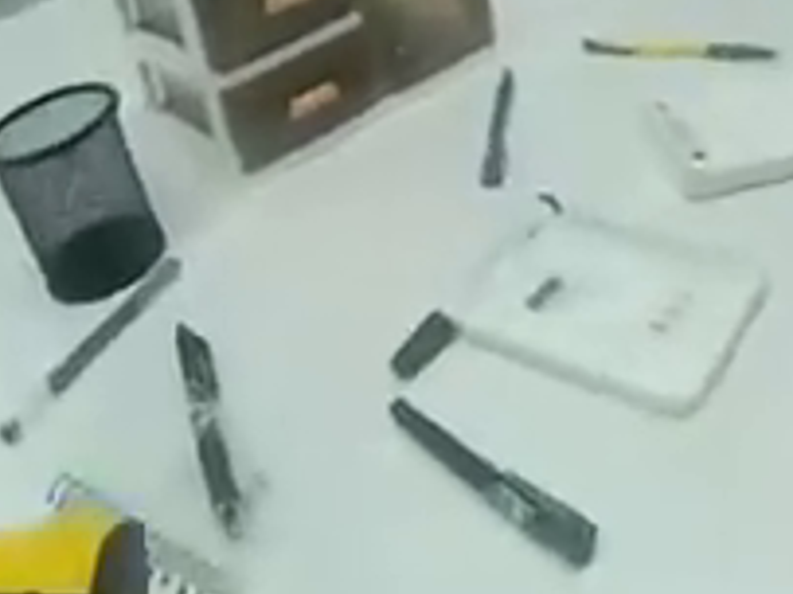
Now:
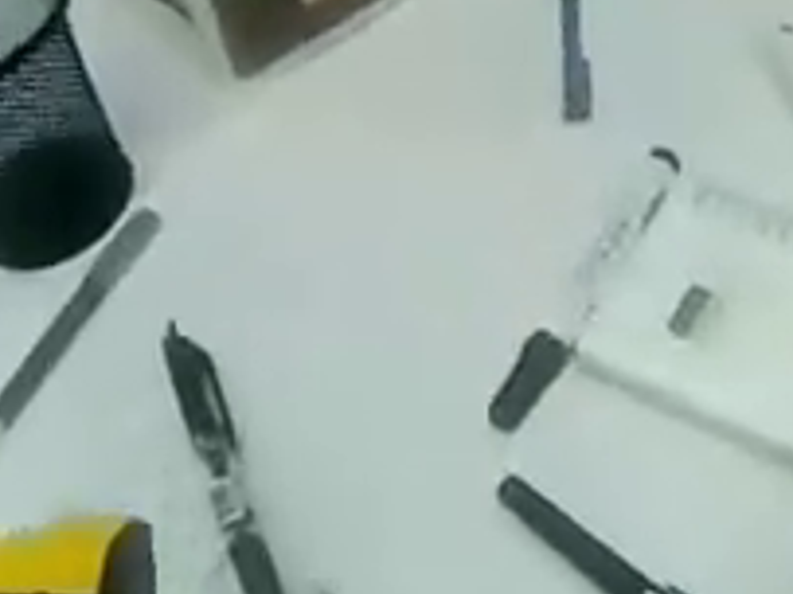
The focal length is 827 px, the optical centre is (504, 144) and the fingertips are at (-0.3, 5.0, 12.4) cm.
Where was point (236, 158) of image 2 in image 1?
[241, 226]
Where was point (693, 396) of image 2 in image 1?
[544, 350]
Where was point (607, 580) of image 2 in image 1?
[463, 468]
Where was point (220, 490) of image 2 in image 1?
[198, 411]
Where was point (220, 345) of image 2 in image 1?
[213, 334]
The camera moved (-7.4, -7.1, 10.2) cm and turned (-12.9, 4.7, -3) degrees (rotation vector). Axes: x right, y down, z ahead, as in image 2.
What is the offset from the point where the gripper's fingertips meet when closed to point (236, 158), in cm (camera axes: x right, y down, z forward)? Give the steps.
Match in image 1: (241, 226)
Lens distortion: small
With the camera's turn undone = (241, 226) rotated by (12.9, -4.7, 3) degrees = (163, 22)
Parallax in y = 22 − 158 = -136 px
Pixels from centre = 22 − 144 = -122 px
Depth = (focal length × move down − pixels from centre × move ahead) / parallax = (827 × (-7.1) − (-122) × 10.2) / (-136) = (-5871.7 − (-1244.4)) / (-136) = -4627.3 / (-136) = 34.0 cm
Right of the camera ≈ -11.5 cm
Down from the camera ≈ 0.6 cm
Offset = (right, down, depth) − fingertips = (-11.5, 0.6, 34.0) − (-0.3, 5.0, 12.4) = (-11.2, -4.4, 21.6) cm
Between the fingers? no
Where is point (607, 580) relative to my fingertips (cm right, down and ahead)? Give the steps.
Match in image 1: (463, 468)
Lens distortion: too large to triangulate
Depth by eye ≈ 20.2 cm
Right of the camera ≈ 2.8 cm
Down from the camera ≈ 11.9 cm
Offset = (right, down, depth) − fingertips = (2.8, 11.9, 20.2) − (-0.3, 5.0, 12.4) = (3.1, 6.9, 7.8) cm
Between the fingers? no
